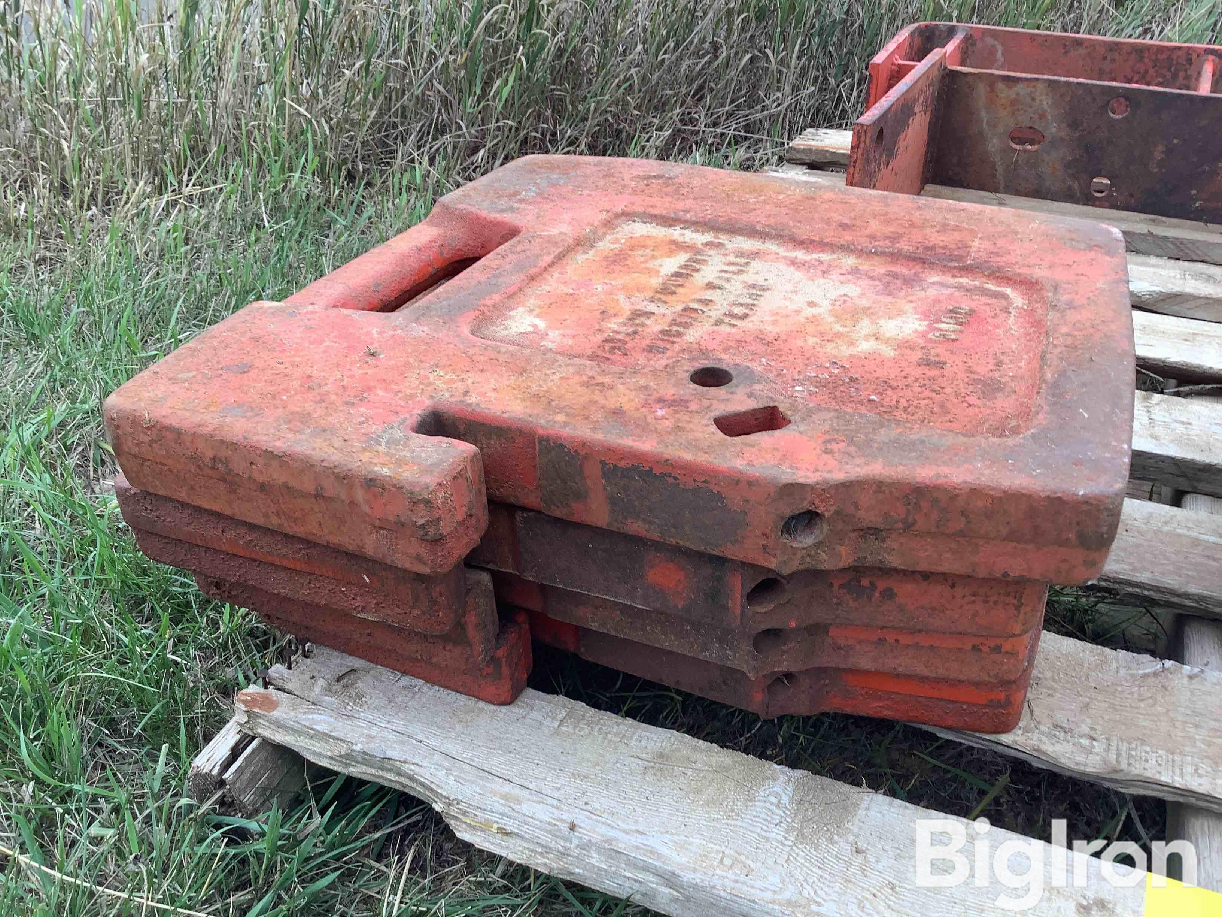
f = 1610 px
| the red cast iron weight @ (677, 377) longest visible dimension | 48.5 cm. |
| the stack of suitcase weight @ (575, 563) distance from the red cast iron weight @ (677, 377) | 10.0 cm. |
